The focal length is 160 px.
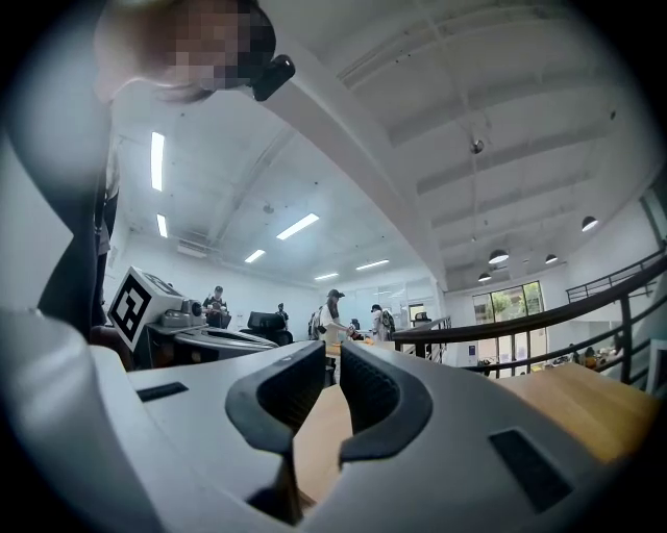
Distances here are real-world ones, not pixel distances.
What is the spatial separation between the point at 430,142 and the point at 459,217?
2885 mm

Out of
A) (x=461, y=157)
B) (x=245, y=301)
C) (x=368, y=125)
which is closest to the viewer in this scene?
(x=368, y=125)

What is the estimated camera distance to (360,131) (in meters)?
2.020

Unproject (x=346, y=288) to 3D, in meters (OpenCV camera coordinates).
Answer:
(0.663, 1.198, 7.075)

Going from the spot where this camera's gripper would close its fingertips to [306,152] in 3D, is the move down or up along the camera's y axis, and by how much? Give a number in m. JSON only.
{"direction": "up", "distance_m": 2.079}

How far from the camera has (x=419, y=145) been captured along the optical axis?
88.74 inches

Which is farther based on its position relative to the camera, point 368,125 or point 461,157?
point 461,157

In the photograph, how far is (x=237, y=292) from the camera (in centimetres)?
570.1

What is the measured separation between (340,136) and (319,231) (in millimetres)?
4261

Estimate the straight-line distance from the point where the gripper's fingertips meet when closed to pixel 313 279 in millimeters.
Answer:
7870

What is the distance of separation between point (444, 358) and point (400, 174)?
4.366 metres

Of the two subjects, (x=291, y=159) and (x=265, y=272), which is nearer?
(x=291, y=159)

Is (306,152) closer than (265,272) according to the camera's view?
Yes

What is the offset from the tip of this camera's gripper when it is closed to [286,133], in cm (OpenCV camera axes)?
(-69.7, -203.7, 183.9)

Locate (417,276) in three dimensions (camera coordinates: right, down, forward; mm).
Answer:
(3321, 530, 5633)

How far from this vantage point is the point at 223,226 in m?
4.136

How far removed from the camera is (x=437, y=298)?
15.912ft

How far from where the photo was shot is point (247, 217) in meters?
4.193

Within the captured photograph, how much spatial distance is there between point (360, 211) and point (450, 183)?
2.418 meters

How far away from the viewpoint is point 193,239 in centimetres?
432.7

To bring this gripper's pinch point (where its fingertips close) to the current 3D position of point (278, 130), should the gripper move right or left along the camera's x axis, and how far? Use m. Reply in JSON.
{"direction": "left", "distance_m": 0.805}

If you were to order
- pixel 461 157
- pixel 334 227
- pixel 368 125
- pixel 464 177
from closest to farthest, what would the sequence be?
1. pixel 368 125
2. pixel 461 157
3. pixel 464 177
4. pixel 334 227

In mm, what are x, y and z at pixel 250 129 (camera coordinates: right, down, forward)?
(-1253, -2057, 1809)

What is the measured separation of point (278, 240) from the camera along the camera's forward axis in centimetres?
559.1

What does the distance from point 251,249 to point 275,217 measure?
2.578 m

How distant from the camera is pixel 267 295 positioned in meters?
6.596

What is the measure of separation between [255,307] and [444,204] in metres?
7.600
